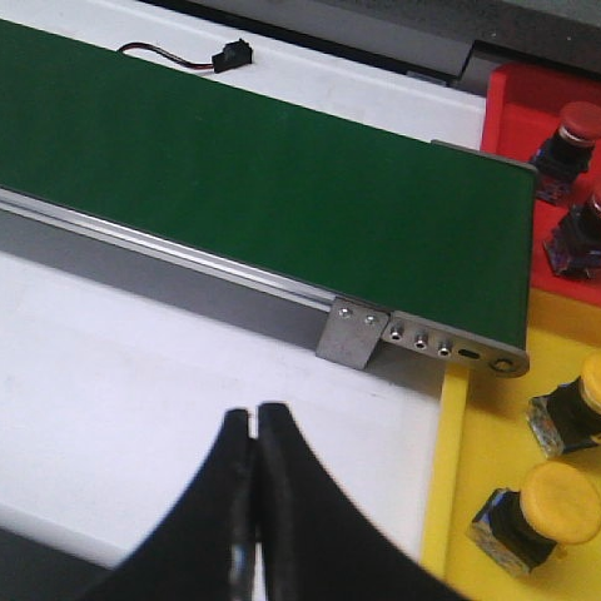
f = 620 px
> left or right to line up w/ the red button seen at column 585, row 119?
Right
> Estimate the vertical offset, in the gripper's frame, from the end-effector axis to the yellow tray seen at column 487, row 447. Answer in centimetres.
Down: 15.6cm
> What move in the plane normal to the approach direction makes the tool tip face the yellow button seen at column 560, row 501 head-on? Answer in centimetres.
Right: 14.0cm, down: 12.5cm
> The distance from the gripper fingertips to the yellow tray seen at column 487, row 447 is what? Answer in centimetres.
30.8cm
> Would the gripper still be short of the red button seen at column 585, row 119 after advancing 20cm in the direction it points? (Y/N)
Y
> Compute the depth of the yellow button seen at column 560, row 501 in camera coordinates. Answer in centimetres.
29.0cm
